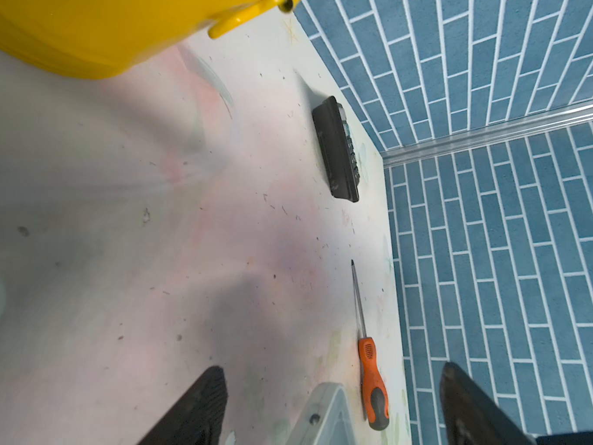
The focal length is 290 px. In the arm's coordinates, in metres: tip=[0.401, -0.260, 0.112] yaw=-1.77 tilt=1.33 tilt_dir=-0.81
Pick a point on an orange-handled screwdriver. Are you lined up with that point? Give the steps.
Orange-handled screwdriver: at (373, 384)
Where the gripper would land if it went straight down: (115, 375)
Offset right in the image ≈ 0.327 m
Offset up in the image ≈ -0.022 m
Image right, in the arm's axes = (cos(yaw), sin(yaw)) = (cos(-1.77), sin(-1.77)) = (-0.198, -0.980)
Image up, in the arm's axes = (-sin(yaw), cos(yaw)) = (0.980, -0.198)
Move = offset right × image right + offset up × image up = 0.327 × (-0.198, -0.980) + (-0.022) × (0.980, -0.198) = (-0.086, -0.316) m
New position = tip + move = (0.401, -0.260) + (-0.086, -0.316) = (0.315, -0.576) m
Length of the move = √((-0.086)² + (-0.316)²) = 0.327 m
Lined up (within 0.02 m)? 0.327 ≥ 0.02, so no
